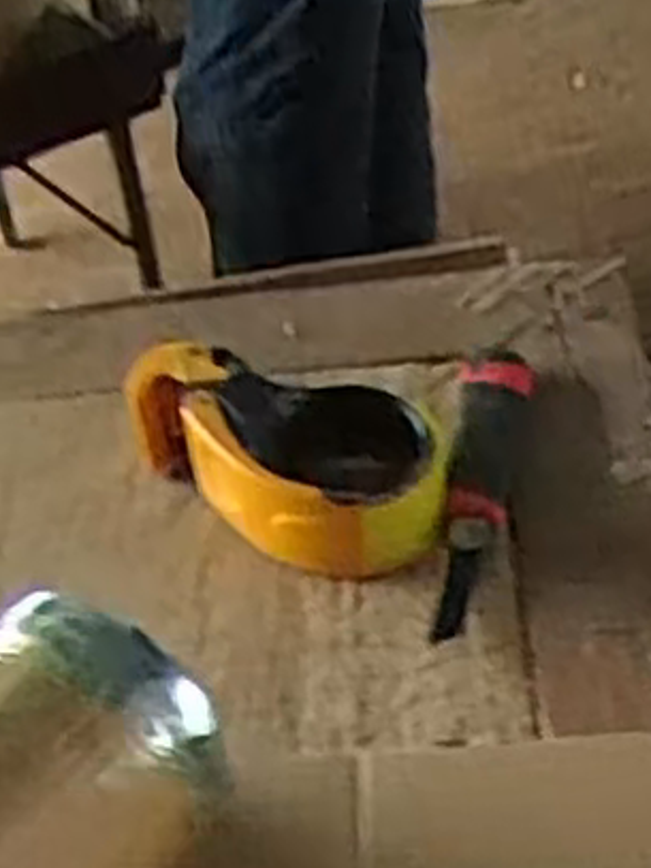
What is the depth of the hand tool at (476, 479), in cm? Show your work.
Edges: (492, 351), (456, 638)
Actual size across the line of sight ≈ 14.9 cm
Size in pixels = sqrt((492 - 456)^2 + (638 - 351)^2) = 289 px
Focal length ≈ 1520 px
Distance = focal length * actual size / size in pixels = 1520 * 14.9 / 289 = 78.4 cm
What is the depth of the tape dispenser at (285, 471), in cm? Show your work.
Edges: (128, 413), (448, 496)
Actual size across the line of sight ≈ 16.9 cm
Size in pixels = sqrt((448 - 128)^2 + (496 - 413)^2) = 331 px
Distance = focal length * actual size / size in pixels = 1520 * 16.9 / 331 = 77.6 cm
